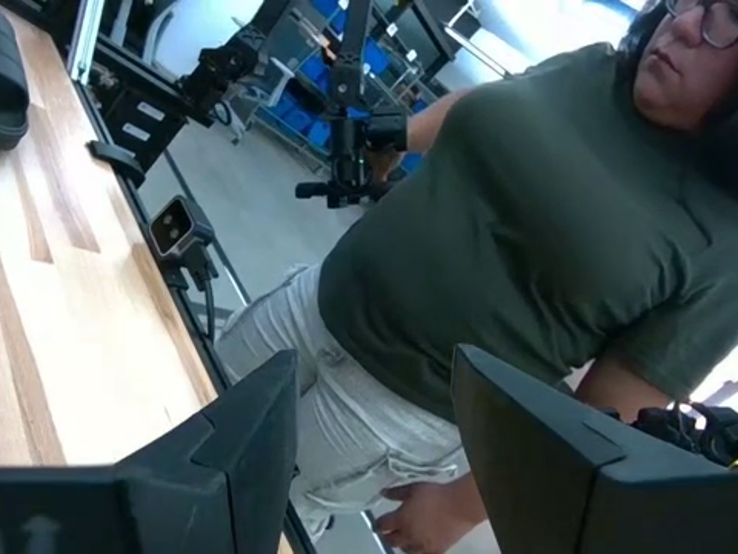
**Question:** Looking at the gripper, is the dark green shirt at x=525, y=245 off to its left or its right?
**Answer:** Right, no doubt.

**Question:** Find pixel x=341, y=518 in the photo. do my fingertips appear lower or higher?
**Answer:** The fingertips are higher in the photo.

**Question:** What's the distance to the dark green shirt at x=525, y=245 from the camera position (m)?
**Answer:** Close to 0.497 metres.

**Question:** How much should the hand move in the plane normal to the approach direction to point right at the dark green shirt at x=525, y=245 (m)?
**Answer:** Shift 0.186 metres right and 0.080 metres down.

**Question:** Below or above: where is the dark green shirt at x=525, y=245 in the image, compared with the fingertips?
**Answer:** In the image, the dark green shirt at x=525, y=245 is above the fingertips.

